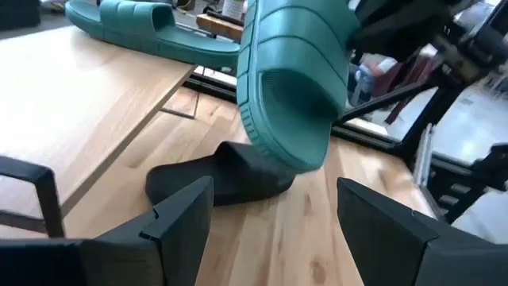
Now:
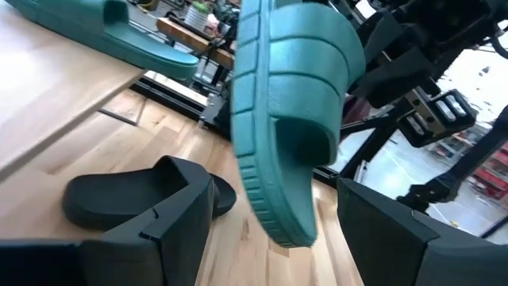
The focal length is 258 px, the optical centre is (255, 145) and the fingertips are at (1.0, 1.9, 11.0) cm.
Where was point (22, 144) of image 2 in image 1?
[109, 146]
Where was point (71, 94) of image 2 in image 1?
[137, 99]
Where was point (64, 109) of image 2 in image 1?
[134, 112]
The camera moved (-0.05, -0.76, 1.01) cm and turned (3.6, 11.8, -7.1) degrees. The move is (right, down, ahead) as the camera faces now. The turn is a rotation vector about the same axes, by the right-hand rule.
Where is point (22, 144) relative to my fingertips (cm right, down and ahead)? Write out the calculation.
In image 1: (109, 146)
Lens distortion: small, but the parallax is too slight for a reliable depth
Estimated depth: about 17.6 cm
Right of the camera: about -16.1 cm
Down from the camera: about -0.1 cm
Offset = (right, down, depth) - fingertips = (-16.1, -0.1, 17.6) - (1.0, 1.9, 11.0) = (-17.1, -2.0, 6.6) cm
Would closing now pinch that exact spot? no
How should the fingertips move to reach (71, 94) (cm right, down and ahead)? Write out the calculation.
In image 1: (137, 99)
Lens distortion: small
Corrected for the turn = (137, 99) rotated by (-3.6, -11.8, 7.1) degrees = (74, 92)
Parallax in x = 74 - 71 = 3 px, too small to triangulate
Estimated depth: about 24.7 cm
Right of the camera: about -17.9 cm
Down from the camera: about -4.9 cm
Offset = (right, down, depth) - fingertips = (-17.9, -4.9, 24.7) - (1.0, 1.9, 11.0) = (-18.9, -6.8, 13.7) cm
Would closing now pinch that exact spot? no
